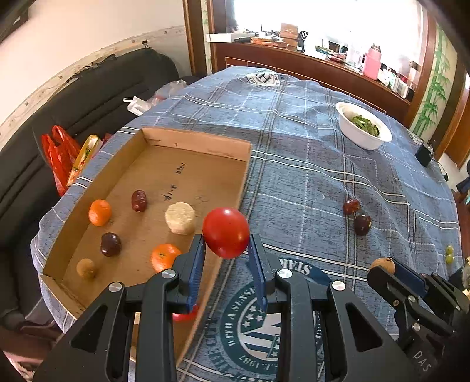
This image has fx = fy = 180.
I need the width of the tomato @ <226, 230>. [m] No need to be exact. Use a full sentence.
The tomato @ <226, 230> has a width of 0.03 m.
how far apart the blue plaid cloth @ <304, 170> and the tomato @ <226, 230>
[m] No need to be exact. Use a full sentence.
Measured in 3D, the distance from the blue plaid cloth @ <304, 170> to the tomato @ <226, 230> is 0.21 m.
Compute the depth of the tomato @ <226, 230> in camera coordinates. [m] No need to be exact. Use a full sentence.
Judging by eye, the tomato @ <226, 230> is 0.11 m from the camera.
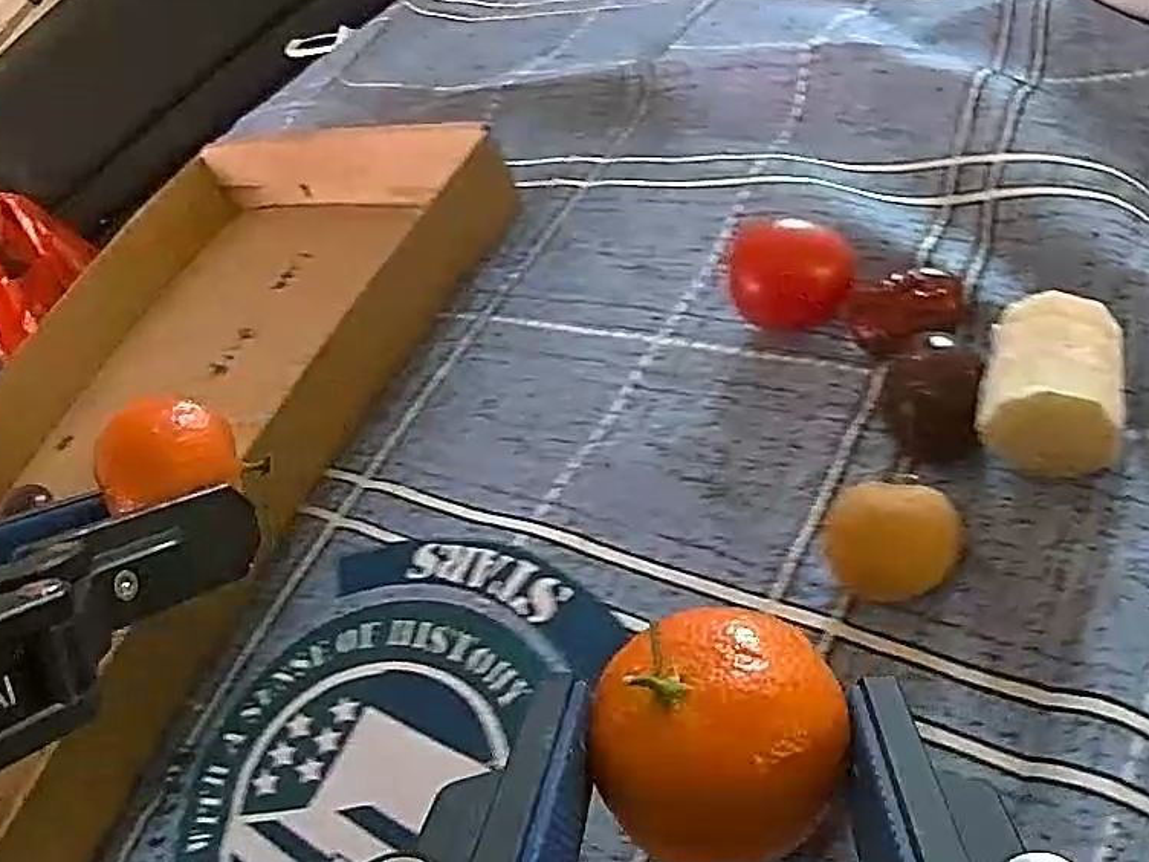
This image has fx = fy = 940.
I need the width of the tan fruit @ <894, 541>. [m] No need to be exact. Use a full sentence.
The tan fruit @ <894, 541> has a width of 0.03 m.
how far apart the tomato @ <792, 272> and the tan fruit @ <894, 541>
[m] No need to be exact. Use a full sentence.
Measured in 3D, the distance from the tomato @ <792, 272> to the tan fruit @ <894, 541> is 0.09 m.
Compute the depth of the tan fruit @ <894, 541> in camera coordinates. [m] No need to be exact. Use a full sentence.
Judging by eye, the tan fruit @ <894, 541> is 0.19 m from the camera.
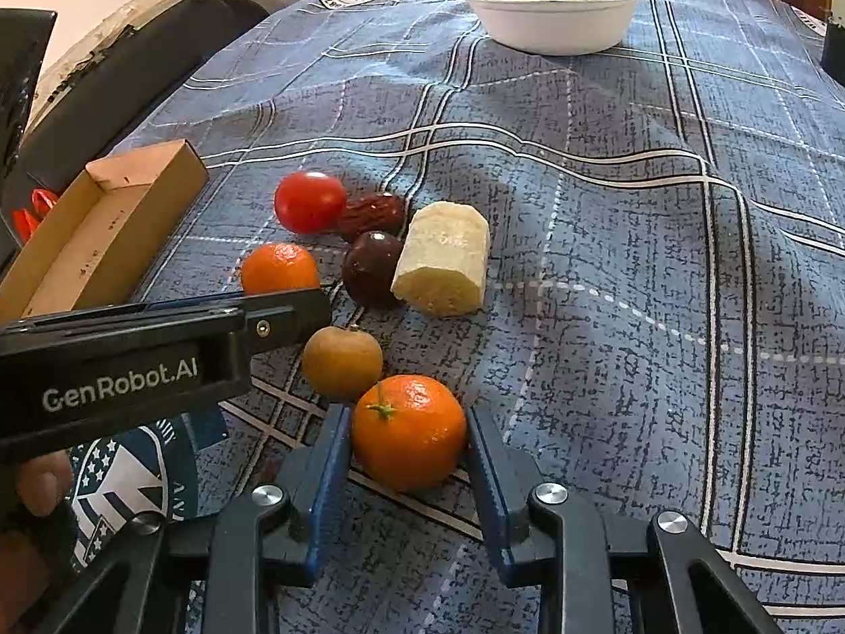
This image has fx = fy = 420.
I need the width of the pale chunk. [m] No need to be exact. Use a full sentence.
The pale chunk has a width of 0.03 m.
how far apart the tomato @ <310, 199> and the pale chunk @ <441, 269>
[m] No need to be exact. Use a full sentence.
Measured in 3D, the distance from the tomato @ <310, 199> to the pale chunk @ <441, 269> is 0.09 m.
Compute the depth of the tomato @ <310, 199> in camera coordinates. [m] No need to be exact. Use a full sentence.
Judging by eye, the tomato @ <310, 199> is 0.18 m from the camera.
